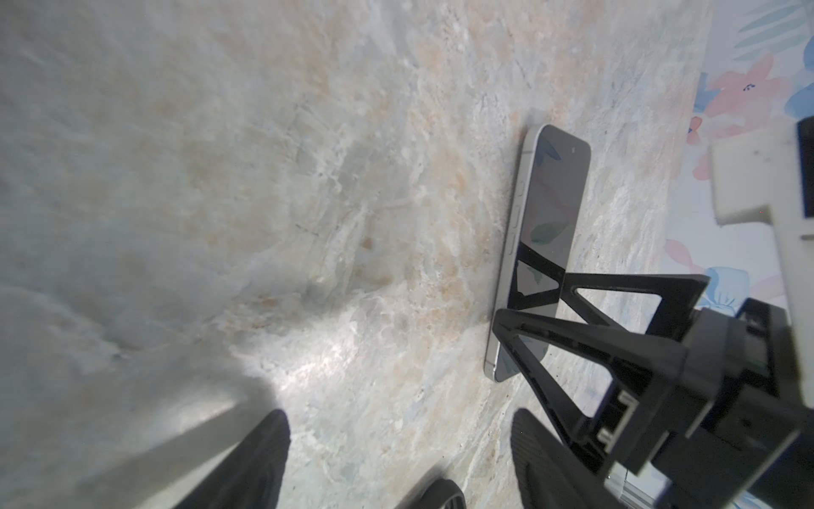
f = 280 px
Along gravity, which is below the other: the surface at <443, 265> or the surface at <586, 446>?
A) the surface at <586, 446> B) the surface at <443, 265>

B) the surface at <443, 265>

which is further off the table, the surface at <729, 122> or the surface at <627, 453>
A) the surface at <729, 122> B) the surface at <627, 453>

B) the surface at <627, 453>

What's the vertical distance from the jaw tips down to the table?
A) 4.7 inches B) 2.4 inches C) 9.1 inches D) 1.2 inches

D) 1.2 inches

